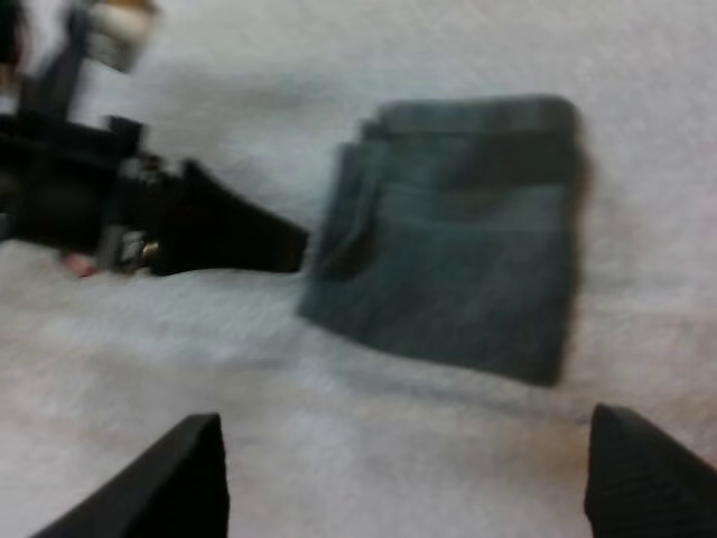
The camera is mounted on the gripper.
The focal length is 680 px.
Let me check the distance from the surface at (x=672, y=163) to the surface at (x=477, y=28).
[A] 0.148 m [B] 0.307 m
A
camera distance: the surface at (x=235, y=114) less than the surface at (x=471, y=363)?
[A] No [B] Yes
A
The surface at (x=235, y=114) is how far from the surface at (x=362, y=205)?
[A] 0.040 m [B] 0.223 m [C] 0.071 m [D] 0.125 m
D
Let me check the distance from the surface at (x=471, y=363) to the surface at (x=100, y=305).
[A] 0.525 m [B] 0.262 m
B
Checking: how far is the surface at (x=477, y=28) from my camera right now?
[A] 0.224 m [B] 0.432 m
B
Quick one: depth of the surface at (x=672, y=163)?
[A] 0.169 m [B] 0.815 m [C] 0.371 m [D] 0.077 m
C
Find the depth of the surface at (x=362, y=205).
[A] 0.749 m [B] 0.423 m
B
